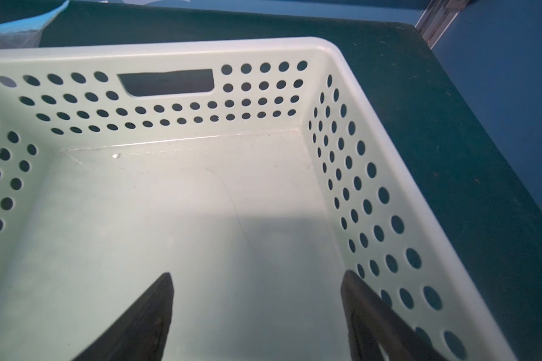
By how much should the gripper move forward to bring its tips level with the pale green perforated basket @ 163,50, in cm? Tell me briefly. 10 centimeters along the approach axis.
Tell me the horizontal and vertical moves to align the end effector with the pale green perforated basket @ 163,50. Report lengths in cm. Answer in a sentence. Correction is 6 centimeters to the left and 9 centimeters up.
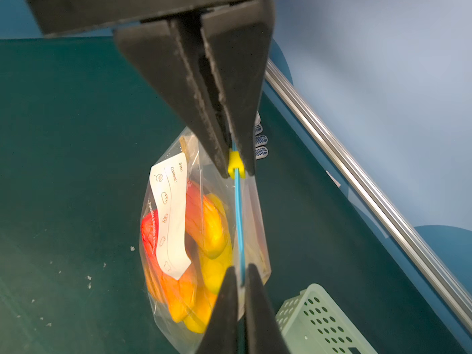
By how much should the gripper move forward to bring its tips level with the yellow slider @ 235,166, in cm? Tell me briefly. 4 centimeters along the approach axis.
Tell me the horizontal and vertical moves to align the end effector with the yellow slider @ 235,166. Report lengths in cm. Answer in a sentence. Correction is 0 centimeters to the left and 3 centimeters up.
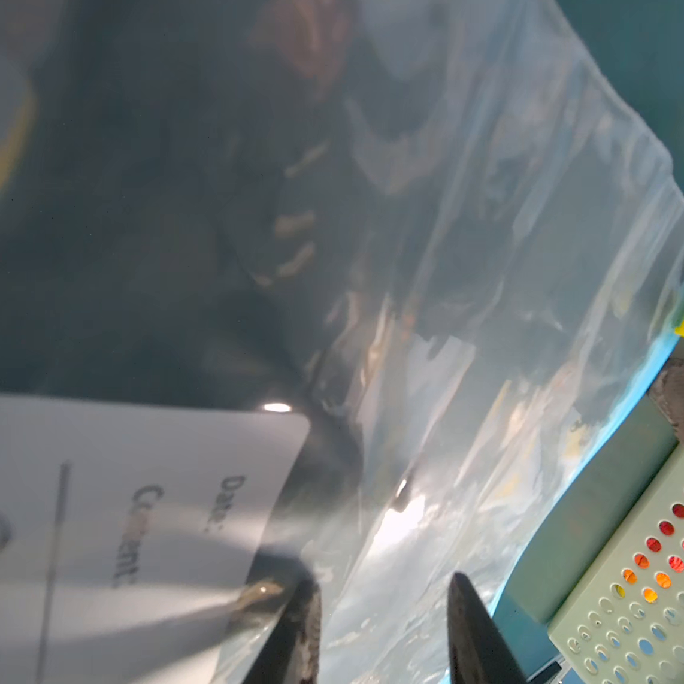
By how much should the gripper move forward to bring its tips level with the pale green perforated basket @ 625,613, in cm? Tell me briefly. 11 centimeters along the approach axis.
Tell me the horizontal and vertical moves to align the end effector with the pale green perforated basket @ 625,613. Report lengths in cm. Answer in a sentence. Correction is 17 centimeters to the right and 19 centimeters down.
